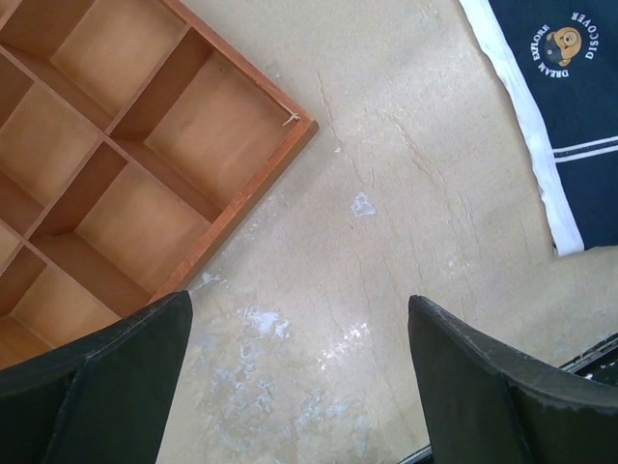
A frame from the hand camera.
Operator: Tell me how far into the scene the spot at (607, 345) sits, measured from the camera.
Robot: Approx. 29.2 cm
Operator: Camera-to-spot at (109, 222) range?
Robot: Approx. 30.2 cm
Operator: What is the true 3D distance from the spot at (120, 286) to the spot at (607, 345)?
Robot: Approx. 34.9 cm
